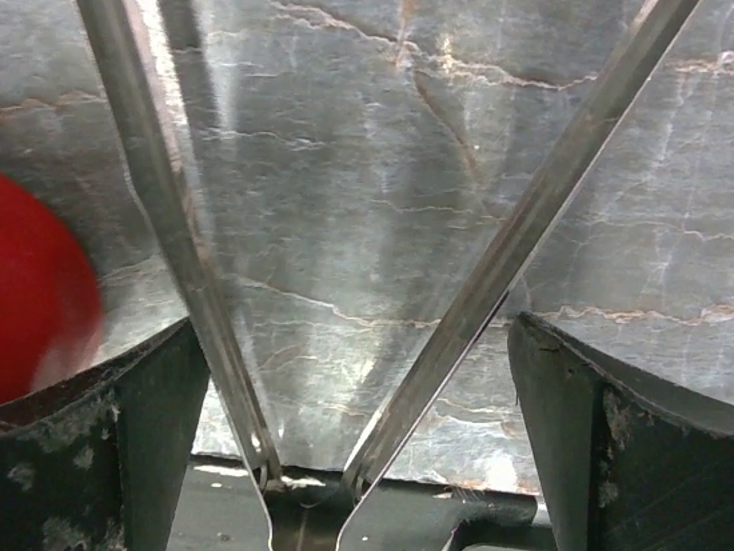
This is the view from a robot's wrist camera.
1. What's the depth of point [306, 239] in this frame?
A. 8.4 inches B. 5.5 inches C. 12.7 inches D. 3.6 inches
B
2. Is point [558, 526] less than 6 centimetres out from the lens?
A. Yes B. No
B
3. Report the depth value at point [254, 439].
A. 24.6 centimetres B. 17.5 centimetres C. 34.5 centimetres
B
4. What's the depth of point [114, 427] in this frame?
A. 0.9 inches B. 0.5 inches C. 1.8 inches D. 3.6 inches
D
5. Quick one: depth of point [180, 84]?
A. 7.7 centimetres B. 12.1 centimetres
B
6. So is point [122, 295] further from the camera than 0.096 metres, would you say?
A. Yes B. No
A
